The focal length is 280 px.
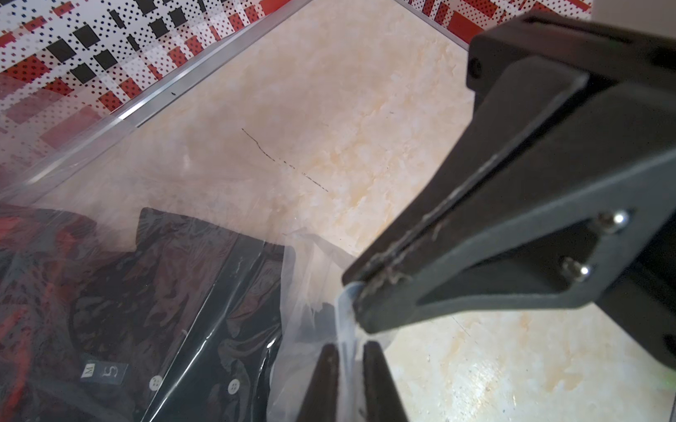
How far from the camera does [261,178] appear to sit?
363 millimetres

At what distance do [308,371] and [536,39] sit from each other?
0.309m

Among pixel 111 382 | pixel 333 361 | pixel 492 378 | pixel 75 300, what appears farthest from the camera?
pixel 492 378

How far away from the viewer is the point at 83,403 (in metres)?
0.258

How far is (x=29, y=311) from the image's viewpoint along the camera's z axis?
0.277m

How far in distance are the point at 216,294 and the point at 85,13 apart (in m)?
0.334

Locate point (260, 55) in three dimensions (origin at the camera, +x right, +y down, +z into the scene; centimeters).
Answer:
(-11.9, -22.7, 42.7)

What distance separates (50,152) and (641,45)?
546 mm

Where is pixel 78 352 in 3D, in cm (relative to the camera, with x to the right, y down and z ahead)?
(-23.9, 12.2, 27.0)

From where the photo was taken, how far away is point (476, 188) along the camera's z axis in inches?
2.72

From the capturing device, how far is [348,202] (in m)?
0.360

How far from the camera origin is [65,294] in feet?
0.939

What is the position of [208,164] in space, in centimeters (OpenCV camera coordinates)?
(-16.7, -5.8, 36.6)

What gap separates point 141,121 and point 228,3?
8.59 inches

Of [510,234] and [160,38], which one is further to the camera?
[160,38]

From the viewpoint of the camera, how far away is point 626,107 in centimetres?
5.6

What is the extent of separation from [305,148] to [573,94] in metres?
0.336

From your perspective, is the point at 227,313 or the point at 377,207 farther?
the point at 377,207

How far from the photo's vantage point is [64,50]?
32.7 centimetres

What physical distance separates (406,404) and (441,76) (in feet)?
1.407

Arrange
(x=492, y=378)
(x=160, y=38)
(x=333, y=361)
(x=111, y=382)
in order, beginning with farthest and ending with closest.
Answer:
(x=160, y=38)
(x=492, y=378)
(x=111, y=382)
(x=333, y=361)

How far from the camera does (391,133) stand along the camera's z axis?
396 millimetres

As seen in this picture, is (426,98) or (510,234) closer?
(510,234)
